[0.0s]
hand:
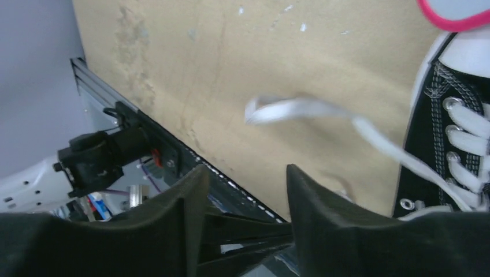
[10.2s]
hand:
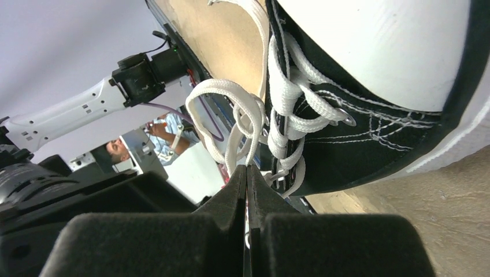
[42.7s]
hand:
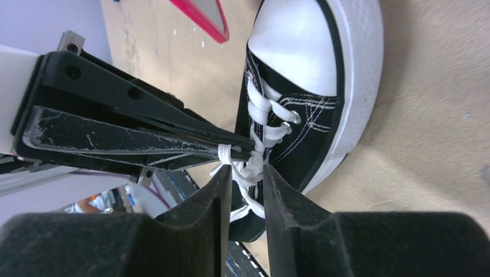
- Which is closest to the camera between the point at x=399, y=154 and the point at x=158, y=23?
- The point at x=399, y=154
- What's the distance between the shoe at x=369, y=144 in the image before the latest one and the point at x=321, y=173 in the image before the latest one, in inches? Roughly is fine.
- Around 2 inches
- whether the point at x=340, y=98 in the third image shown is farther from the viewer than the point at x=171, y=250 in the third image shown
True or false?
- True
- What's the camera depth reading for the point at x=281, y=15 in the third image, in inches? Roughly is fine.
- Around 5 inches
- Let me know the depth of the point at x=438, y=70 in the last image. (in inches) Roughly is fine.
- Around 5 inches
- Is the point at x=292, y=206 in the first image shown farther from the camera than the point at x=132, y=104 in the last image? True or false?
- False
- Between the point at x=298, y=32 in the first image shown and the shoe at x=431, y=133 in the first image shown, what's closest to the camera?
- The shoe at x=431, y=133 in the first image shown
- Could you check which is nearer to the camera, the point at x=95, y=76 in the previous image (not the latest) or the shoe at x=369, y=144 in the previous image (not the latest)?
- The shoe at x=369, y=144 in the previous image (not the latest)
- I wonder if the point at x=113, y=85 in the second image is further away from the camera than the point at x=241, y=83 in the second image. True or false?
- True
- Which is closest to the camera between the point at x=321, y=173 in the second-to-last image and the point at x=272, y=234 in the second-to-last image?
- The point at x=272, y=234 in the second-to-last image
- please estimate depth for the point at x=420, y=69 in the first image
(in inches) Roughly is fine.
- Around 7 inches
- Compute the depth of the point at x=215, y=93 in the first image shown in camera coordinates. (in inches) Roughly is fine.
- Around 13 inches
